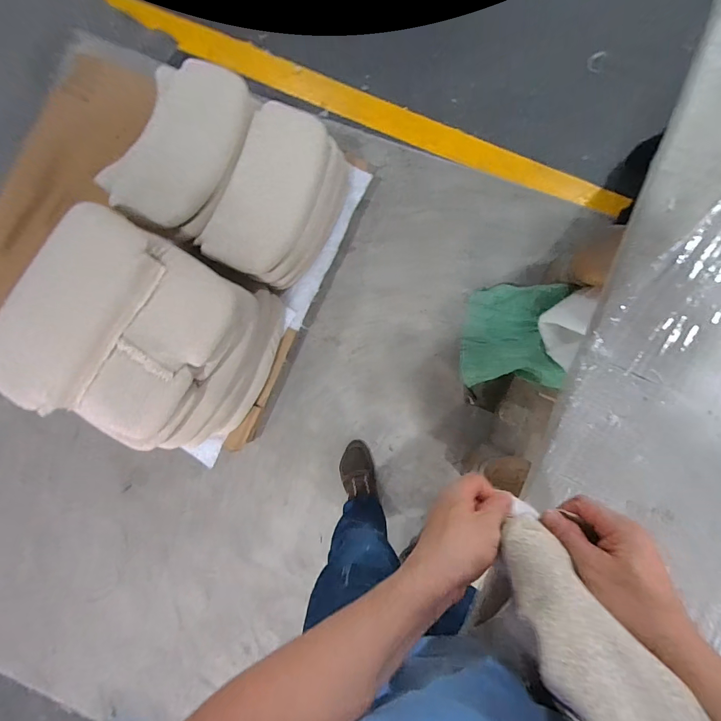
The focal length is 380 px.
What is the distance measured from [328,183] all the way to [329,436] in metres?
0.776

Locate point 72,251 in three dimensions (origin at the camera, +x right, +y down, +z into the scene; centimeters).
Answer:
(-64.6, -24.4, 85.0)

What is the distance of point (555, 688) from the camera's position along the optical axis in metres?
0.246

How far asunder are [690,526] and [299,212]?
972 millimetres

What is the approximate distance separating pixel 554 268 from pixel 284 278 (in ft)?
2.835

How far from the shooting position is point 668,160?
51.4cm

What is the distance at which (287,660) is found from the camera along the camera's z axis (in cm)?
28.9

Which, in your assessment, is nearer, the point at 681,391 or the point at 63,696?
the point at 681,391

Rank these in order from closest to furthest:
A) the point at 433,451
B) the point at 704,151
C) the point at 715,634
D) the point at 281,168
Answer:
the point at 715,634 < the point at 704,151 < the point at 281,168 < the point at 433,451

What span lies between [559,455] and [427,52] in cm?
148.9

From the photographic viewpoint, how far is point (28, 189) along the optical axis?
1.210 meters

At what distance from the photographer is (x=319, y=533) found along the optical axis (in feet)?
4.086

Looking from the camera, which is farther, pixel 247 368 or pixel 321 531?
pixel 321 531

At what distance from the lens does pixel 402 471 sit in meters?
1.202

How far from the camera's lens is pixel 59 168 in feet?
3.999

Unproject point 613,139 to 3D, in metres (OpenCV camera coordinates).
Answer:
(0.870, -0.758, 1.299)

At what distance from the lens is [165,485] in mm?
1314

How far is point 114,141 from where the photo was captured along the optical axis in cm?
129.1

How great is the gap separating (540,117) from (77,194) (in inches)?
64.40

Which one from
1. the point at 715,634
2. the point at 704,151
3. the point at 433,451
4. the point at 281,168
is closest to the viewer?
the point at 715,634

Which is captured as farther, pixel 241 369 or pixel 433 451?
pixel 433 451

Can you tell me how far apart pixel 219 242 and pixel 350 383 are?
58.3 centimetres

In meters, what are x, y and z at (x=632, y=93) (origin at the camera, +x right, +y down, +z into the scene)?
(0.915, -0.896, 1.272)
